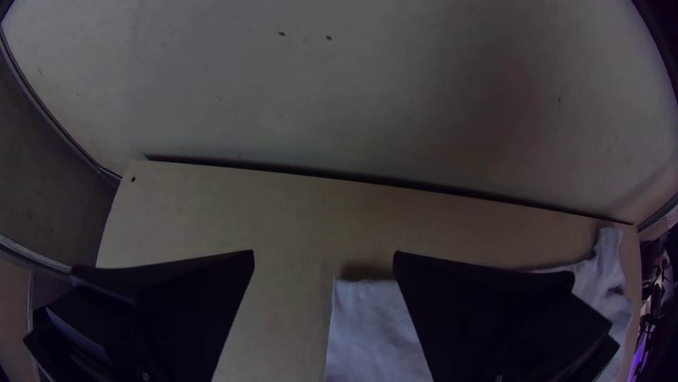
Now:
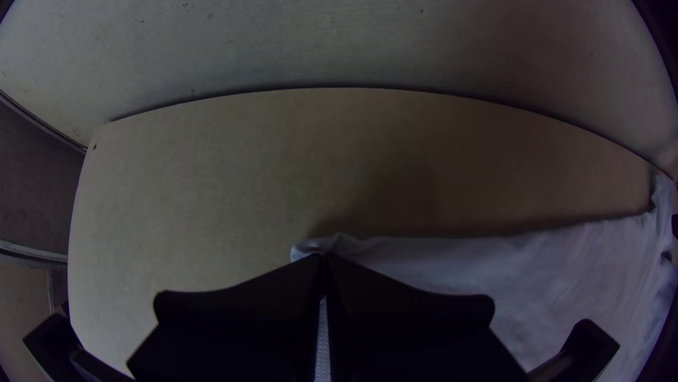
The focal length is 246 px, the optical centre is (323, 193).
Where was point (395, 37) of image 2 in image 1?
[395, 152]
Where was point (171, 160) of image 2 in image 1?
[228, 213]
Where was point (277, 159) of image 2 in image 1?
[314, 226]
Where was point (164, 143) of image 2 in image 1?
[220, 198]
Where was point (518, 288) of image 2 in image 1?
hidden
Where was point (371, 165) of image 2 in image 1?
[372, 235]
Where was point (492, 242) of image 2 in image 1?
hidden
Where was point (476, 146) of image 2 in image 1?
[436, 224]
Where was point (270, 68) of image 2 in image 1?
[307, 156]
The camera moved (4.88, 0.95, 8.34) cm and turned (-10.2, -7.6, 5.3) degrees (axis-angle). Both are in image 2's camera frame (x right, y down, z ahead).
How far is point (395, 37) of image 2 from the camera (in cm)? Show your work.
In image 1: (395, 152)
Lens distortion: too large to triangulate
Estimated depth ~ 12.5 cm
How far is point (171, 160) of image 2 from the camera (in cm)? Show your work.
In image 1: (228, 213)
Lens distortion: too large to triangulate
Estimated depth ~ 15.0 cm
